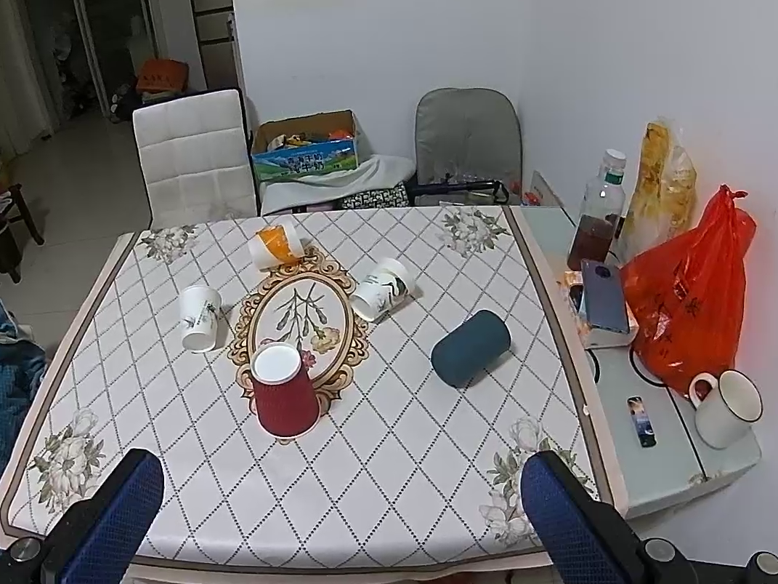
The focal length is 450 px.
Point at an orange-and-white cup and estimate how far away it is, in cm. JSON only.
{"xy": [277, 244], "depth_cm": 75.5}
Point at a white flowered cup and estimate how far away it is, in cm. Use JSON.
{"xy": [386, 287], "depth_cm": 71.4}
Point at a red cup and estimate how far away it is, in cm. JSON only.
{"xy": [285, 398], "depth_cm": 51.7}
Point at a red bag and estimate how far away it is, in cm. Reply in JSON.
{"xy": [684, 290], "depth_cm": 53.5}
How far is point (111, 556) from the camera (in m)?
0.074
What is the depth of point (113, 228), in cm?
228.1
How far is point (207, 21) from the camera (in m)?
3.150
